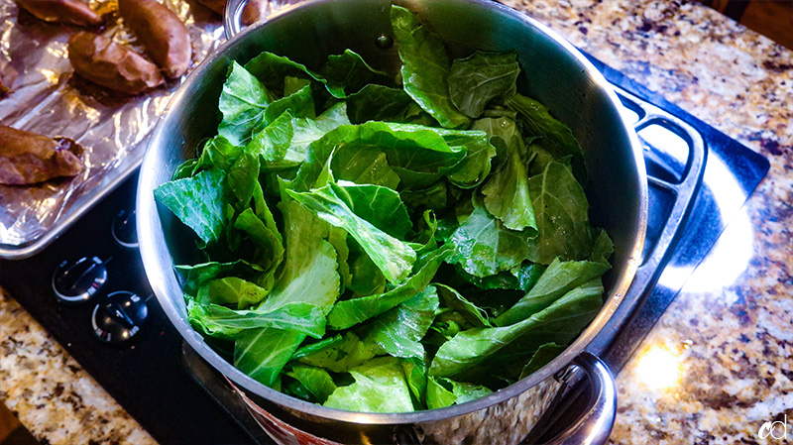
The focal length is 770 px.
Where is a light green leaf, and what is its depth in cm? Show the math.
Position in the image: (375, 389)
Edges: (325, 402), (405, 382)
Size in the image = √((405 − 325)² + (402 − 382)²) = 82 px
Actual size ≈ 4.9 cm
Depth = focal length × actual size ÷ size in the image = 770 × 4.9 ÷ 82 = 46.0 cm
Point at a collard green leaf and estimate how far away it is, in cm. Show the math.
Position in the image: (396, 148)
Edges: (306, 156), (483, 138)
Size in the image = √((483 − 306)² + (156 − 138)²) = 178 px
Actual size ≈ 11.7 cm
Depth = focal length × actual size ÷ size in the image = 770 × 11.7 ÷ 178 = 50.6 cm
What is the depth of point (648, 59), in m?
0.701
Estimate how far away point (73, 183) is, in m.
0.698
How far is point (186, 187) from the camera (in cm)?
48.0
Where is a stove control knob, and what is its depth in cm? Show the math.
Position in the image: (119, 316)
Edges: (94, 333), (143, 299)
Size in the image = √((143 − 94)² + (333 − 299)²) = 60 px
Actual size ≈ 4.5 cm
Depth = focal length × actual size ÷ size in the image = 770 × 4.5 ÷ 60 = 57.8 cm
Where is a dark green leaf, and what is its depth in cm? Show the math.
Position in the image: (530, 328)
Edges: (429, 370), (602, 300)
Size in the image = √((602 − 429)² + (370 − 300)²) = 187 px
Actual size ≈ 11.3 cm
Depth = focal length × actual size ÷ size in the image = 770 × 11.3 ÷ 187 = 46.5 cm
